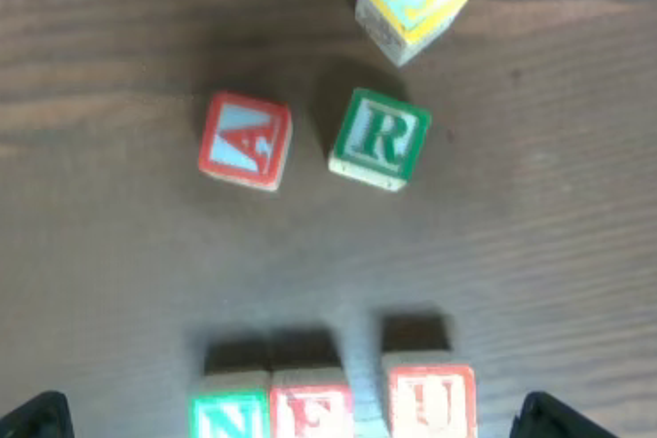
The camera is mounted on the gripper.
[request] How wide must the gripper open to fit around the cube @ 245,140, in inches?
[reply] Approximately 1.2 inches
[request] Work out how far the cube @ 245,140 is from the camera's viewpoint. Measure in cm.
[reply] Approximately 21.5 centimeters
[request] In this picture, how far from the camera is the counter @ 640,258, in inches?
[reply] Approximately 9.4 inches
